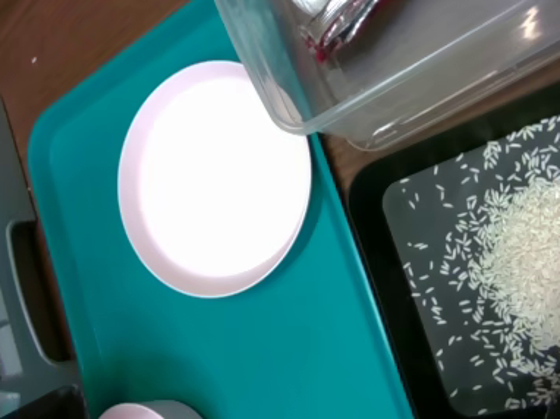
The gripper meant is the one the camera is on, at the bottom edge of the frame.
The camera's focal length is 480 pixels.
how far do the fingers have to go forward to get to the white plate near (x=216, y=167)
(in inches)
Roughly 12.2 in.
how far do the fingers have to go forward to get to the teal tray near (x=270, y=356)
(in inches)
Roughly 9.1 in.
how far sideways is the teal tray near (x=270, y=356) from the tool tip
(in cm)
Left: 3.6 cm.
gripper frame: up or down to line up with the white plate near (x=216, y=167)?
Down.
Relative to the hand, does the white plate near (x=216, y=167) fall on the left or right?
Left.
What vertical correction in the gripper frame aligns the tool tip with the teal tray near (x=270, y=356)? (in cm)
Down: 17.1 cm.
